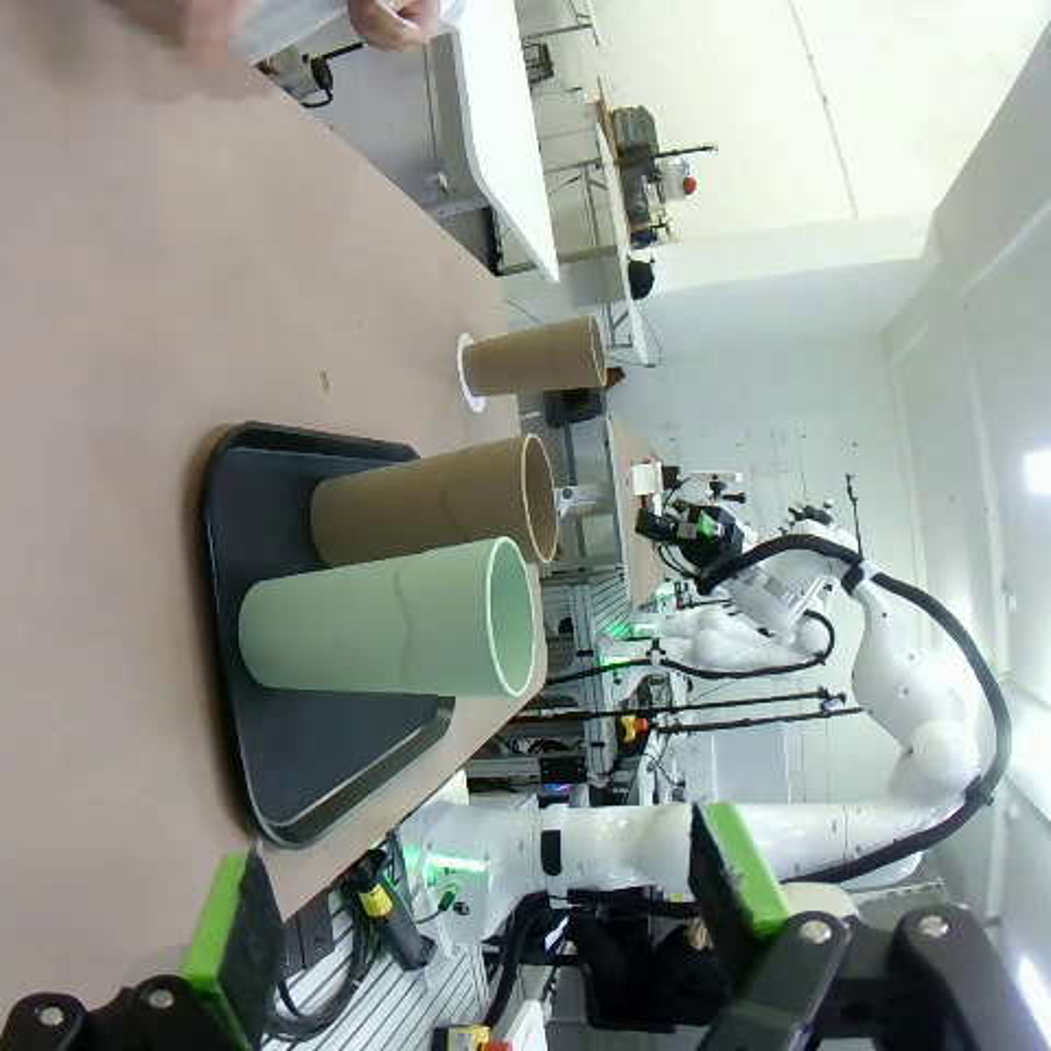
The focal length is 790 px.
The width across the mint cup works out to 0.071 m.
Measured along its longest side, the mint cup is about 0.171 m.
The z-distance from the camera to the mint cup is 0.398 m.
